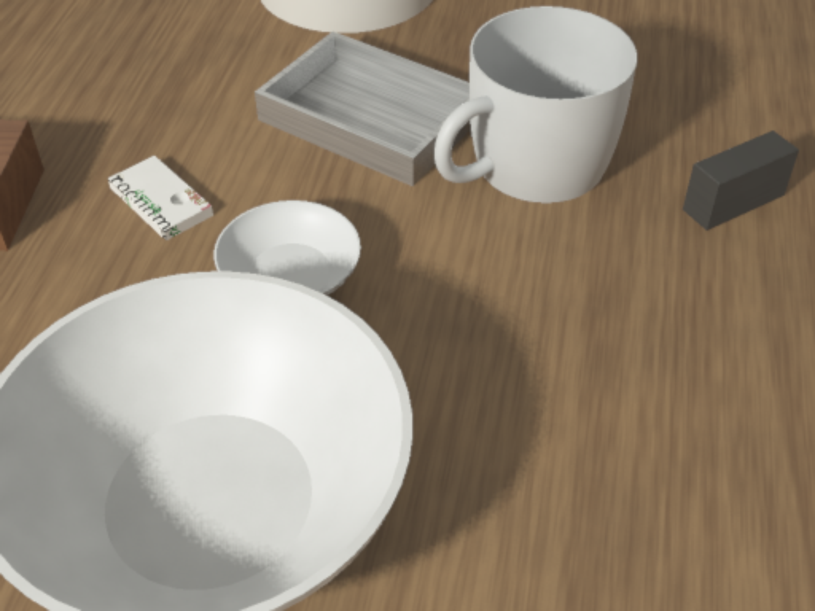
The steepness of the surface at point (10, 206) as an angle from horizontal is 90 deg.
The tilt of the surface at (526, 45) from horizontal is 88 deg.
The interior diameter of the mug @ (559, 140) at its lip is 0.095 m.
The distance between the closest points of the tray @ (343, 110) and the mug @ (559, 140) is 0.009 m.
